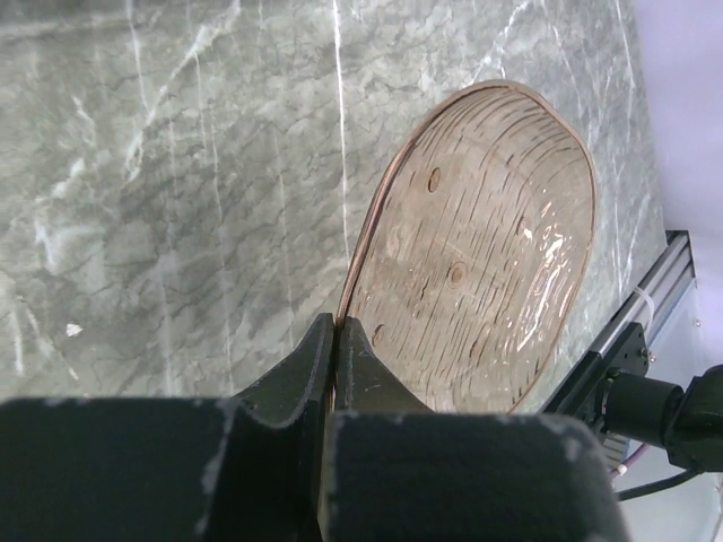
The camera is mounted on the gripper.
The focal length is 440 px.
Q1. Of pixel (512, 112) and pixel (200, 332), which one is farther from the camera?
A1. pixel (200, 332)

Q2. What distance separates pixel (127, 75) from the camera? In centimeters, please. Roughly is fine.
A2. 19

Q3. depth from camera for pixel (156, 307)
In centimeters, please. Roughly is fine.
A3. 20

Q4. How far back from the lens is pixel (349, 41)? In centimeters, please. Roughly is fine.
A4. 25

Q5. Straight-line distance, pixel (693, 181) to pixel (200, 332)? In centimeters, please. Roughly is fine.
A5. 62

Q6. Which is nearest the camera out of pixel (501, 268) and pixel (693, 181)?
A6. pixel (501, 268)

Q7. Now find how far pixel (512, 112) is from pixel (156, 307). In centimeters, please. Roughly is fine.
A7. 17

